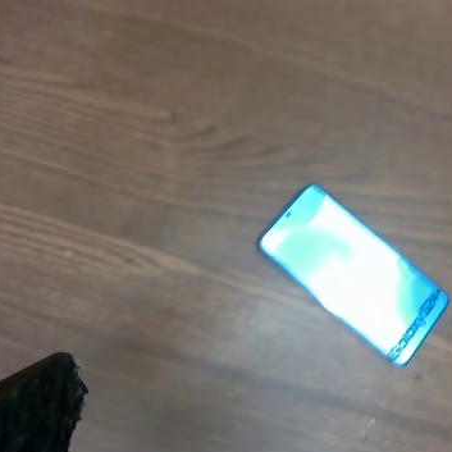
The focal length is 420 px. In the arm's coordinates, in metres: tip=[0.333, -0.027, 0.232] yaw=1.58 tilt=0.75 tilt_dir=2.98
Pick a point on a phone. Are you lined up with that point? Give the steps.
Phone: pixel (366, 283)
Where the gripper would land if lowered vertically: (232, 358)
Offset right in the image: about 0.109 m
Offset up in the image: about 0.061 m
Image right, in the arm's axes = (cos(yaw), sin(yaw)) = (cos(1.58), sin(1.58)) = (-0.009, 1.000)
Image up, in the arm's axes = (-sin(yaw), cos(yaw)) = (-1.000, -0.009)
Move = offset right * image right + offset up * image up = 0.109 * (-0.009, 1.000) + 0.061 * (-1.000, -0.009) = (-0.062, 0.108) m
Goal = tip + move = (0.333, -0.027) + (-0.062, 0.108) = (0.271, 0.081) m
Distance to move = sqrt((-0.062)^2 + 0.108^2) = 0.125 m
Lined up (within 0.02 m)? 0.125 >= 0.02, so no
